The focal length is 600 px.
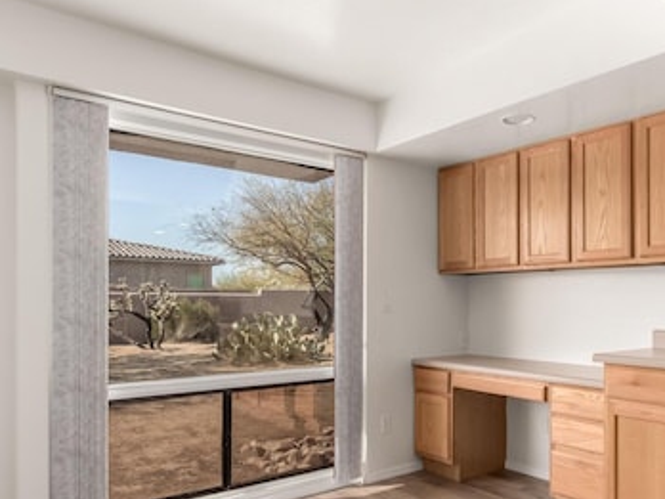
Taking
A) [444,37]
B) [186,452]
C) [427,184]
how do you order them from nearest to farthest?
1. [444,37]
2. [186,452]
3. [427,184]

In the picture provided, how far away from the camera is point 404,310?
169 inches

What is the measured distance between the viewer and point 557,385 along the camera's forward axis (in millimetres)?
3220

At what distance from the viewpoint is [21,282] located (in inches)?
121

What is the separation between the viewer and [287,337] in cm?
403

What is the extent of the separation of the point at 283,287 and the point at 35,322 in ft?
4.71

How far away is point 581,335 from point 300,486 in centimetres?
209

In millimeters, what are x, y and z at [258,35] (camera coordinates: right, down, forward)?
(-343, -1064, 3186)

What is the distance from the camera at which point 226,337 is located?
379cm

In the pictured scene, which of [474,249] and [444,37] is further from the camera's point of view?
[474,249]

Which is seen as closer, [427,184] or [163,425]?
[163,425]

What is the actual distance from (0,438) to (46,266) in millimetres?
854

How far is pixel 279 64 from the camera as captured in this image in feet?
11.6

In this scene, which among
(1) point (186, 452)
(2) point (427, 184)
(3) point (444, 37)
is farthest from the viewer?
(2) point (427, 184)

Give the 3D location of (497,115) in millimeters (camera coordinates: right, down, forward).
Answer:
(901, -718, 3177)

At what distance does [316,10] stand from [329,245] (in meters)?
1.71

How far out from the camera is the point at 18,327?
10.0 feet

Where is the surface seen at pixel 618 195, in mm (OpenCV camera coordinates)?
(1598, -302, 3156)

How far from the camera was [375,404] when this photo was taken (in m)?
4.09

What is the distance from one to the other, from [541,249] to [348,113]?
1526 millimetres

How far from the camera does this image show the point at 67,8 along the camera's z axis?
121 inches

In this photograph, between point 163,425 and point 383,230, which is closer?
point 163,425

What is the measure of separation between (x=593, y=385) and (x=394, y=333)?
5.11 ft
